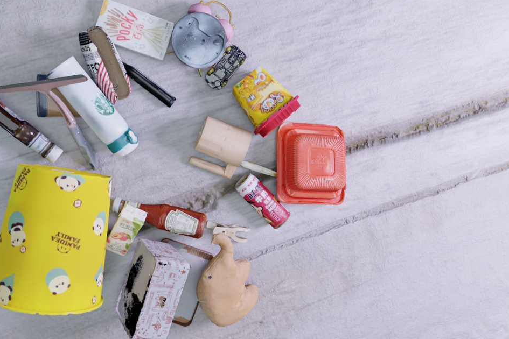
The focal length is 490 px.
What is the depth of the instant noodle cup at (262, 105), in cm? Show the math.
Edge pixels: (245, 76), (282, 122)
True size: about 12.8 cm
Apparent size = sqrt((282 - 245)^2 + (122 - 76)^2) = 59 px
Distance from the camera = focal length * true size / apparent size = 490 * 12.8 / 59 = 106.3 cm
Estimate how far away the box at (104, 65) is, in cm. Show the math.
Edge pixels: (89, 28), (122, 99)
True size: about 16.5 cm
Apparent size = sqrt((122 - 89)^2 + (99 - 28)^2) = 78 px
Distance from the camera = focal length * true size / apparent size = 490 * 16.5 / 78 = 103.7 cm
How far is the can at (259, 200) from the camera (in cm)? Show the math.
Edge pixels: (240, 178), (284, 222)
True size: about 14.1 cm
Apparent size = sqrt((284 - 240)^2 + (222 - 178)^2) = 62 px
Distance from the camera = focal length * true size / apparent size = 490 * 14.1 / 62 = 111.4 cm
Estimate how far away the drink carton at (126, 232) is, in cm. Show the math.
Edge pixels: (136, 207), (114, 253)
True size: about 10.8 cm
Apparent size = sqrt((136 - 114)^2 + (253 - 207)^2) = 51 px
Distance from the camera = focal length * true size / apparent size = 490 * 10.8 / 51 = 103.8 cm
